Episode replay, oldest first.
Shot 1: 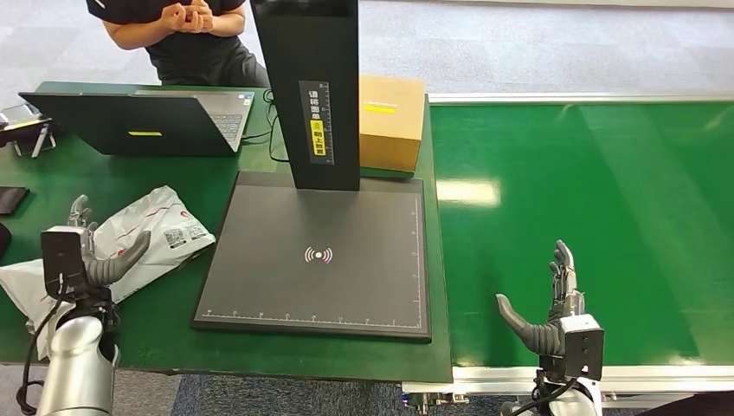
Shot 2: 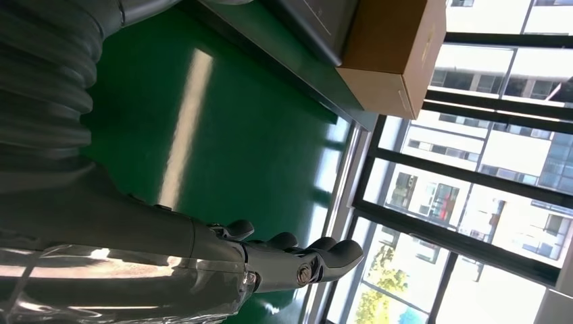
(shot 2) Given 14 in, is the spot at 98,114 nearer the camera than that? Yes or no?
Yes

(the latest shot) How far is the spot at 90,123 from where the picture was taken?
9.5 in

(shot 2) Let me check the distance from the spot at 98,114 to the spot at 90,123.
0.4 in

